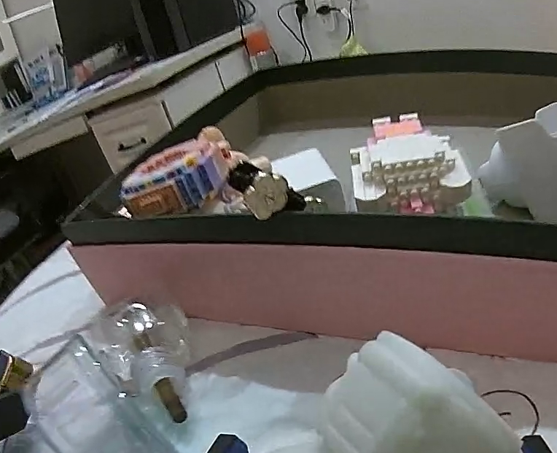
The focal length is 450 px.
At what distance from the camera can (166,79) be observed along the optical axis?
109.6cm

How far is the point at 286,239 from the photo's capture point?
0.508 ft

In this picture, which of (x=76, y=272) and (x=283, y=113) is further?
(x=283, y=113)

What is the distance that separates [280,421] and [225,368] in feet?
0.127

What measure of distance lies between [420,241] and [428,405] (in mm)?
66

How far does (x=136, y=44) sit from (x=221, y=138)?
151.3 centimetres

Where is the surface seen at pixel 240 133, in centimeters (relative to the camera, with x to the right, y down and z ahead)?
(-3.2, -7.5, 35.9)

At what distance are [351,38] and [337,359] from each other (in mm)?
1248

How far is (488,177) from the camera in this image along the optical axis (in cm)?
19.7

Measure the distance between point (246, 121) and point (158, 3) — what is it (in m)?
0.982

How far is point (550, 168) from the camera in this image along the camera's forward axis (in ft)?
0.541

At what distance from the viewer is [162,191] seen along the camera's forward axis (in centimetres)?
19.6

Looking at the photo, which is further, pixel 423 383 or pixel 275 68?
pixel 275 68

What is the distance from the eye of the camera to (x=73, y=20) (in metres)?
1.483

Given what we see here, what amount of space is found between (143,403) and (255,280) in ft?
0.226

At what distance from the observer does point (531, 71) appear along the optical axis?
0.267m

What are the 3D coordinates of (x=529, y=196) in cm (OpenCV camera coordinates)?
(10.8, -1.7, 17.6)

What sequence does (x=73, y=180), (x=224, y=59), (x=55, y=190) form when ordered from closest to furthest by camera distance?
1. (x=224, y=59)
2. (x=55, y=190)
3. (x=73, y=180)

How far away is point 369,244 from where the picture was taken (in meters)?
0.139

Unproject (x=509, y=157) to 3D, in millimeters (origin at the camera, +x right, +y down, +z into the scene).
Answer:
(96, -34, 175)

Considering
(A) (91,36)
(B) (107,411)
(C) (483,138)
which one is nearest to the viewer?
(B) (107,411)

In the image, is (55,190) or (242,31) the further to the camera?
(55,190)

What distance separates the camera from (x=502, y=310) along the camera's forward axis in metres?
0.127
